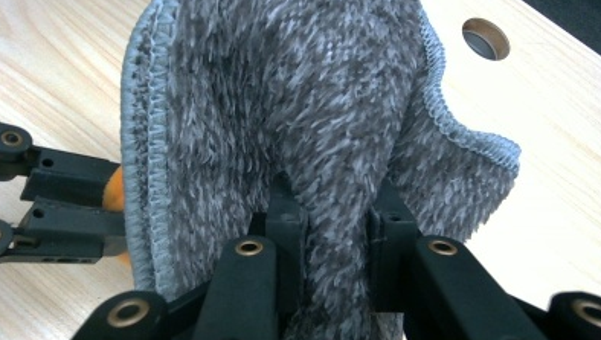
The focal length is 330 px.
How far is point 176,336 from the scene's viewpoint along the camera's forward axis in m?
0.06

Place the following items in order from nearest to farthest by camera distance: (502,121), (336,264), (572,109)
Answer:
1. (336,264)
2. (502,121)
3. (572,109)

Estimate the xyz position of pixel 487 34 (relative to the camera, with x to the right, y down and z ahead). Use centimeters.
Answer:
(18.1, -13.2, 32.2)

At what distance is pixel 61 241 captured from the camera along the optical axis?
10.1cm

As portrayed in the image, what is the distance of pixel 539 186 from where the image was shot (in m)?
0.26

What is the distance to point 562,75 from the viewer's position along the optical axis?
1.033 feet

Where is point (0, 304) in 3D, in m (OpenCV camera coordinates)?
(-0.148, 0.066, 0.161)

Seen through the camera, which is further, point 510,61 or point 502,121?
point 510,61

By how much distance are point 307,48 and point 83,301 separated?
174 millimetres

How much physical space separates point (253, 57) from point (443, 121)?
5.6 centimetres

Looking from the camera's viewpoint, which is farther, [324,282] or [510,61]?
[510,61]

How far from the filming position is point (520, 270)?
0.23 metres

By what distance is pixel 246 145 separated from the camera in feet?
0.30

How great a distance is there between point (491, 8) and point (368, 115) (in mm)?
336

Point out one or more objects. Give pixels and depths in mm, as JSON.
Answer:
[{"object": "grey cloth", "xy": [295, 121], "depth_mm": 81}]

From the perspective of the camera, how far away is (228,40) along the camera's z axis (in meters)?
0.08

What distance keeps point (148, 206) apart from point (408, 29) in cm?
7.9

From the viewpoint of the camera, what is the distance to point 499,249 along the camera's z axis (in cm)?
23.1
